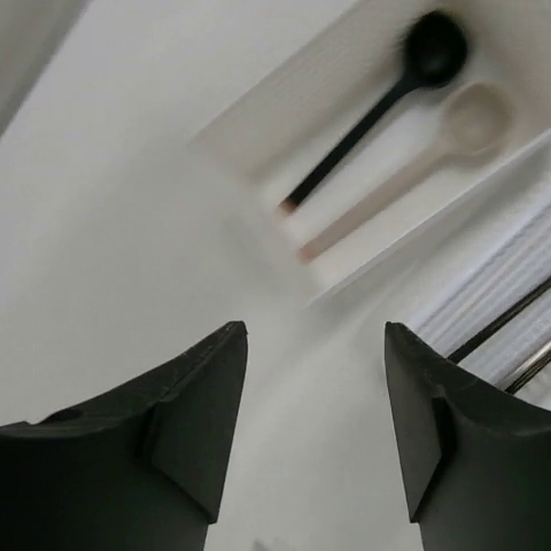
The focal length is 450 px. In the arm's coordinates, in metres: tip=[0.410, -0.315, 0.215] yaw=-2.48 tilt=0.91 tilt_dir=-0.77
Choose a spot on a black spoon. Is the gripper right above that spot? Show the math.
Black spoon: at (436, 45)
Spot straight below the gripper: (369, 304)
Offset right in the image ≈ 0.052 m
Offset up in the image ≈ 0.175 m
Image right, in the arm's axes = (cos(yaw), sin(yaw)) = (cos(-2.48), sin(-2.48)) = (-0.789, -0.614)
Image up, in the arm's axes = (-sin(yaw), cos(yaw)) = (0.614, -0.789)
Move = offset right × image right + offset up × image up = 0.052 × (-0.789, -0.614) + 0.175 × (0.614, -0.789) = (0.066, -0.170) m
New position = tip + move = (0.410, -0.315) + (0.066, -0.170) = (0.476, -0.485) m
Distance to move = √(0.066² + (-0.170)²) = 0.182 m
Lined up (within 0.02 m)? 0.182 ≥ 0.02, so no
